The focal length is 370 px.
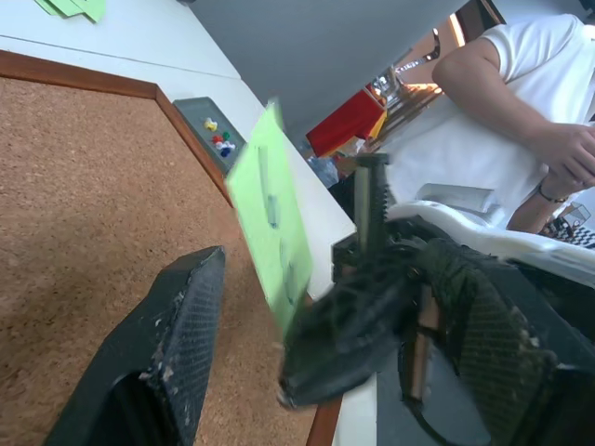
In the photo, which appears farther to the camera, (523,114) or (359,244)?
(523,114)

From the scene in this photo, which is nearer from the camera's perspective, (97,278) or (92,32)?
(97,278)

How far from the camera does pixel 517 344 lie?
6.4cm

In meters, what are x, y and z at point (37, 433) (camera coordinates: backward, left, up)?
(-0.118, 0.084, -0.067)

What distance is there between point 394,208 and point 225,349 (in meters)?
0.12

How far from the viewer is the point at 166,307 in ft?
0.22

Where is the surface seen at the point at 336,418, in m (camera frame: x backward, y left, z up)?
(-0.250, -0.027, -0.131)

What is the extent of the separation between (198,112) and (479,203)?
29.2 cm

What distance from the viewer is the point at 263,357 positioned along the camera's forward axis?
0.23 m

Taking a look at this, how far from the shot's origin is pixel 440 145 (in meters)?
0.78

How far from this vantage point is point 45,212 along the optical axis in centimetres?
16.5

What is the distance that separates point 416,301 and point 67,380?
127mm

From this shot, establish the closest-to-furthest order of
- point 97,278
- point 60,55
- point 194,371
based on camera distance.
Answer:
point 194,371, point 97,278, point 60,55

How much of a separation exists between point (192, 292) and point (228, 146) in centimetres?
32.4

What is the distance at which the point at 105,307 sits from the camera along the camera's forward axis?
162 millimetres

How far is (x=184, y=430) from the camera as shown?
6.7 centimetres

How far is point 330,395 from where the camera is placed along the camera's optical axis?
0.321 ft

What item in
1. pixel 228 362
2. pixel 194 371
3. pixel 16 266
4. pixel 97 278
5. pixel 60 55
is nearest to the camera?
pixel 194 371

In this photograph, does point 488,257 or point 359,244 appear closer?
point 488,257

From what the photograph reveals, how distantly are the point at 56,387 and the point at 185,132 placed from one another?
0.755 feet

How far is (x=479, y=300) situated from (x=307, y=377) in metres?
0.05

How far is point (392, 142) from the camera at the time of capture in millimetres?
834

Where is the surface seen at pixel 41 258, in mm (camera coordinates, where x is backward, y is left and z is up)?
(-151, 107, -13)
